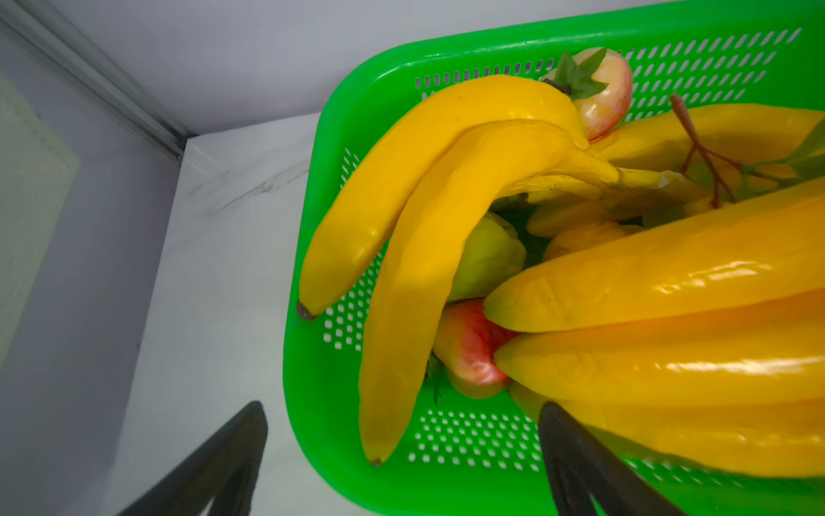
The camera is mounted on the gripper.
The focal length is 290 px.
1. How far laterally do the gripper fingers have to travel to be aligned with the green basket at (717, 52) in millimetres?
right by 220
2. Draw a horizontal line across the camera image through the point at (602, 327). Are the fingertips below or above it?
below
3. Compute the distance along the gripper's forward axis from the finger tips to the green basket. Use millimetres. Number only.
174
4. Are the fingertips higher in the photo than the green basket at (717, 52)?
no
